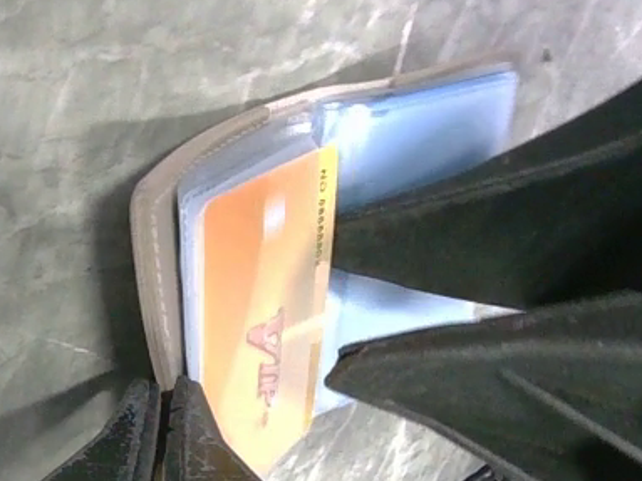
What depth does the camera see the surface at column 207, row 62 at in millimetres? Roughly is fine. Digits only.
151
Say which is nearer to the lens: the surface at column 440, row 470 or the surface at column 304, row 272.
surface at column 304, row 272
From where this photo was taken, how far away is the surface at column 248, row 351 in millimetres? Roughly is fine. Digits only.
165
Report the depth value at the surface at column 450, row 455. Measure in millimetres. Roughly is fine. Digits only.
386
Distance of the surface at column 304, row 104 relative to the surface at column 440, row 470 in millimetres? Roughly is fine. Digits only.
259
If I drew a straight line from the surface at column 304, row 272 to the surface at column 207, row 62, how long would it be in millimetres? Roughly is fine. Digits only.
55
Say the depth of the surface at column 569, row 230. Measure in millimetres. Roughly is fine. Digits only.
198
